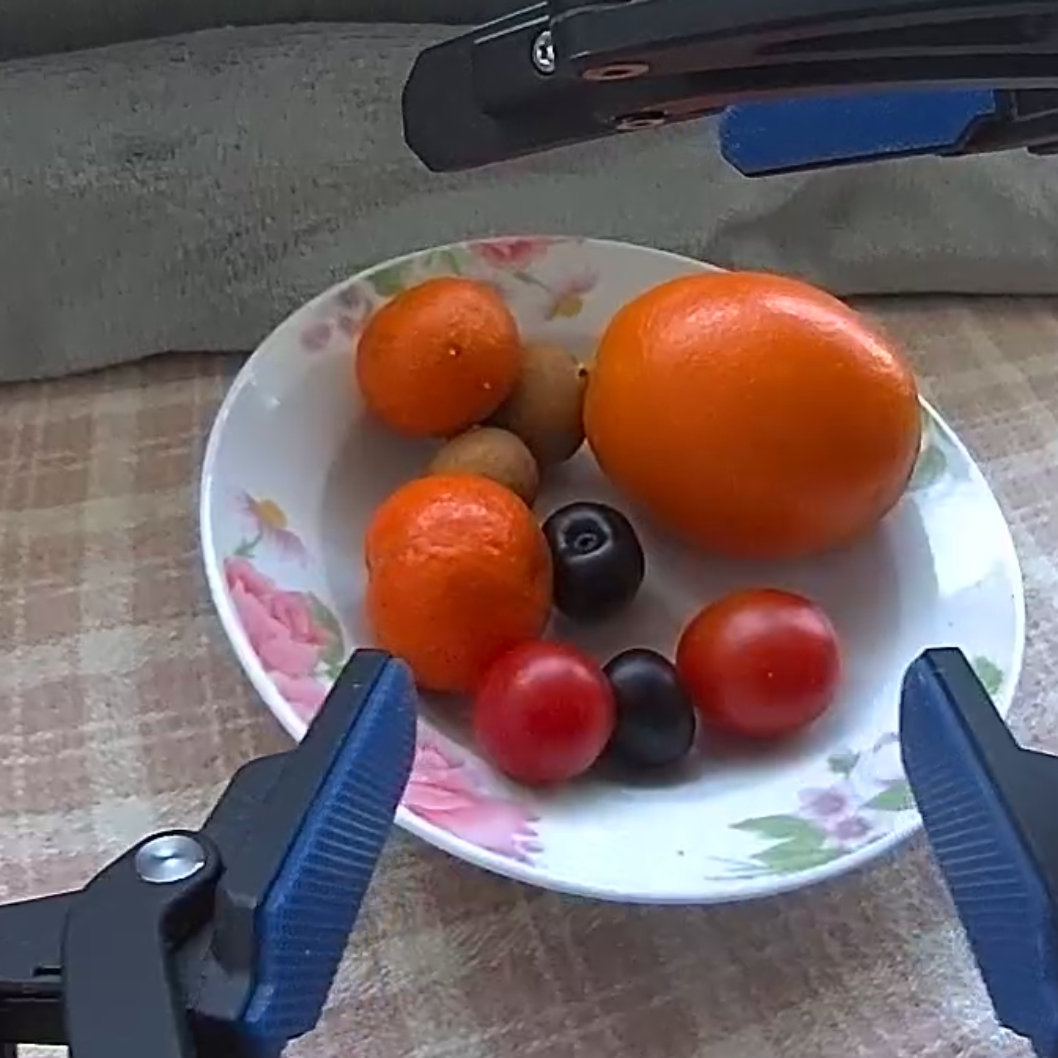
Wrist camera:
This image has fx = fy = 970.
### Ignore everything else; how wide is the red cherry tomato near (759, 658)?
The red cherry tomato near (759, 658) is approximately 3.2 centimetres in width.

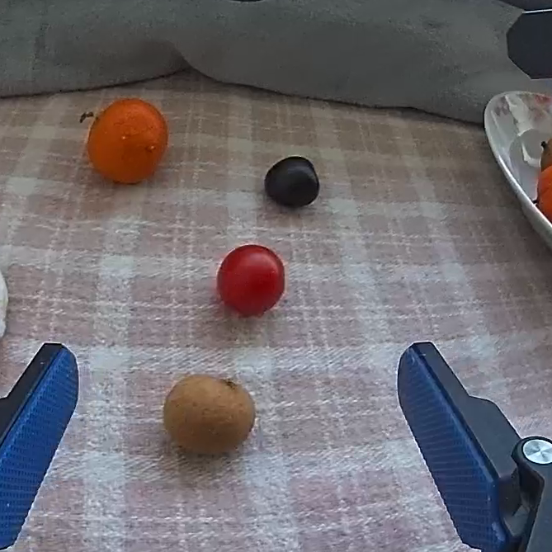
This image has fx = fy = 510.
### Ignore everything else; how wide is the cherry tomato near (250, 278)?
The cherry tomato near (250, 278) is approximately 2.3 centimetres in width.

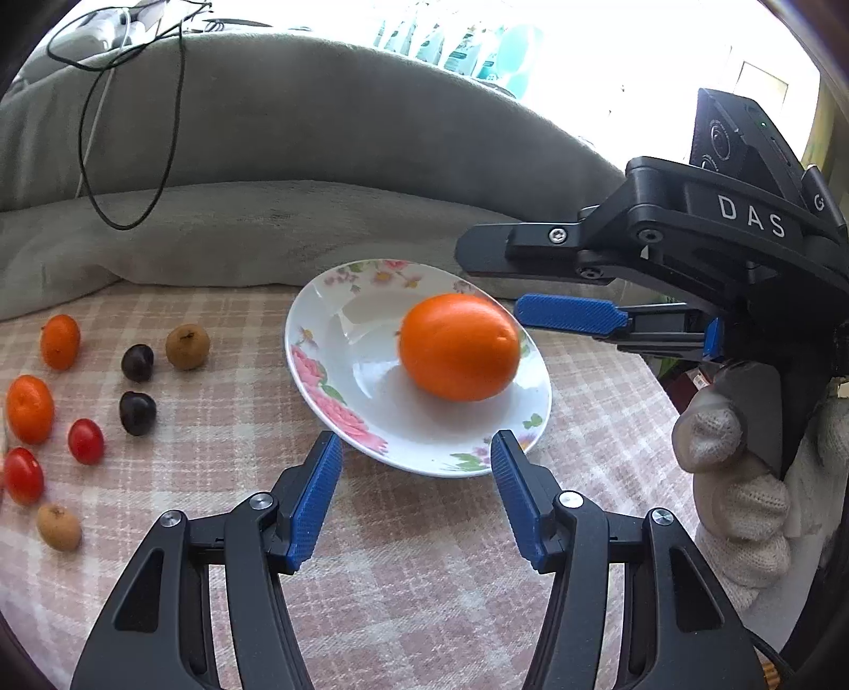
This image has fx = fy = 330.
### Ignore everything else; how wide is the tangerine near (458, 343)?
The tangerine near (458, 343) is approximately 7.1 centimetres in width.

